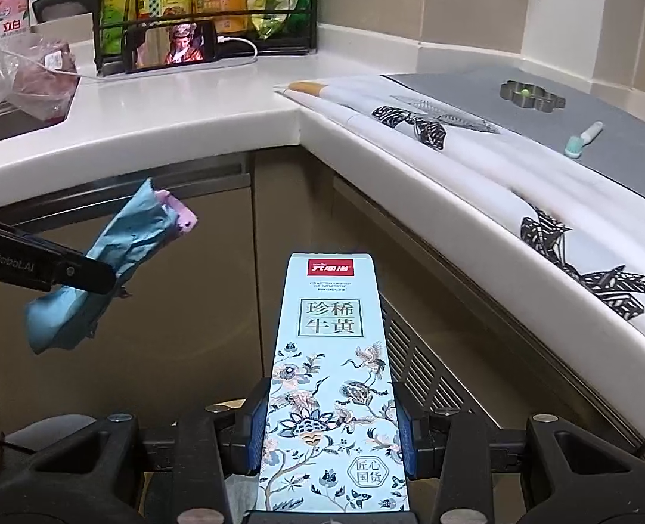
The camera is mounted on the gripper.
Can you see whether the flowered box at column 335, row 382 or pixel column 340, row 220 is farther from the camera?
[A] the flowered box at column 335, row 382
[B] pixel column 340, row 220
[B]
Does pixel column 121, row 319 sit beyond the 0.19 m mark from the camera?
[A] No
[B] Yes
[B]
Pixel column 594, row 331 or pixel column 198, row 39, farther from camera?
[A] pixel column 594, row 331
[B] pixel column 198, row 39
[B]
